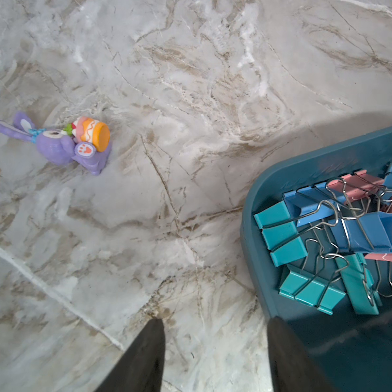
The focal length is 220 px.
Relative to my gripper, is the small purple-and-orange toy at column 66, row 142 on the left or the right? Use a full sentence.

To grasp the small purple-and-orange toy at column 66, row 142, the jaws have to slide left.

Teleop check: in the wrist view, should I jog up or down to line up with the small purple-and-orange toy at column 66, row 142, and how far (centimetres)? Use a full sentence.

In the gripper's frame, the small purple-and-orange toy at column 66, row 142 sits relative to its pointing line, up or down, at 4.6 cm up.

